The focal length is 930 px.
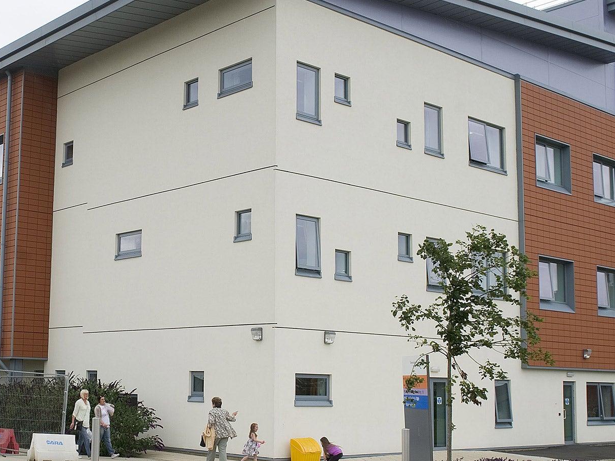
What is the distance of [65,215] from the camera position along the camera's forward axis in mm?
28008

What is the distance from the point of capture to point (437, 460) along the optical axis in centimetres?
2129

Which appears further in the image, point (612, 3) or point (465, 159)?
point (612, 3)

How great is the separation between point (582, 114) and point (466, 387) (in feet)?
56.5

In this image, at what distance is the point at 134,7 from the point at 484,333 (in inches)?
513

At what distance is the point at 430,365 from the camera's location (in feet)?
82.5

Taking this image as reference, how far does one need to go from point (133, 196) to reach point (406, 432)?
13001mm

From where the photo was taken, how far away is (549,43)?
30.5 metres

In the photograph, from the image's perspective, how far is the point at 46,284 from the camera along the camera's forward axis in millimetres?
28109

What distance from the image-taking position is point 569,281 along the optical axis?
3007 centimetres

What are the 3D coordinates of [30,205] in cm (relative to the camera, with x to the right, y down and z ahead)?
(-850, -78, 2809)

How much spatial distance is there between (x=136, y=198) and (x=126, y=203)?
1.50 ft

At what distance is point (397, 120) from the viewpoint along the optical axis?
2458 centimetres

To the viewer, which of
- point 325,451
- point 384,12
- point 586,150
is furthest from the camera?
point 586,150

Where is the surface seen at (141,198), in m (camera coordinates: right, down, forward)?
(-4.53, -0.88, 25.14)

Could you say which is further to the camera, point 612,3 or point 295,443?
point 612,3

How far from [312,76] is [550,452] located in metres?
12.9

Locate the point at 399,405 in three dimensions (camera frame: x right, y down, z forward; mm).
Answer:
(2328, 4424, 23499)

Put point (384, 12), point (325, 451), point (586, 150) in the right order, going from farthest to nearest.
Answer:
point (586, 150), point (384, 12), point (325, 451)

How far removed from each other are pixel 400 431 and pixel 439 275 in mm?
7534

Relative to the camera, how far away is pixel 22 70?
28.6 metres

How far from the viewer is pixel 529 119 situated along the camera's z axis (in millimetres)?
28944

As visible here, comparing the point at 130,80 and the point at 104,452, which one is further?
the point at 130,80
